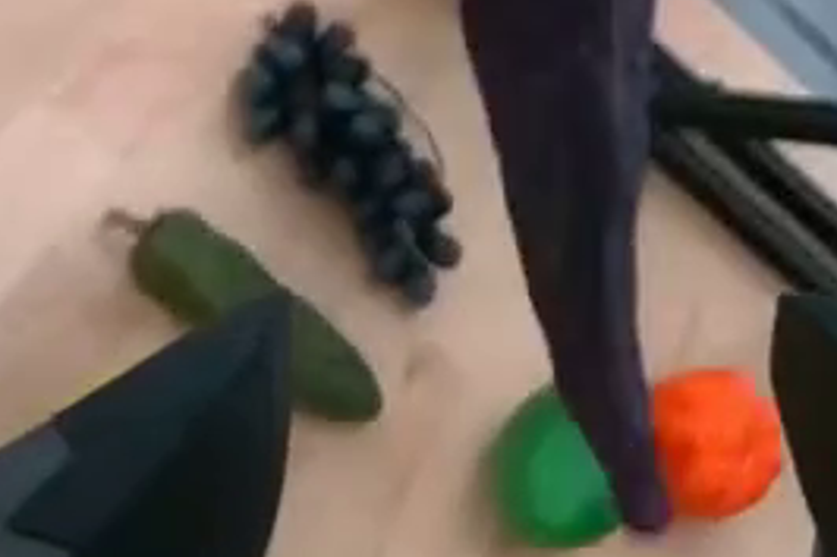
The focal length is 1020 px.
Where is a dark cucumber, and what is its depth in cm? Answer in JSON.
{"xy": [193, 269], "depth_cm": 41.5}
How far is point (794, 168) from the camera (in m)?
0.69
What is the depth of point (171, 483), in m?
0.07
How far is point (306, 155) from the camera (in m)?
0.49
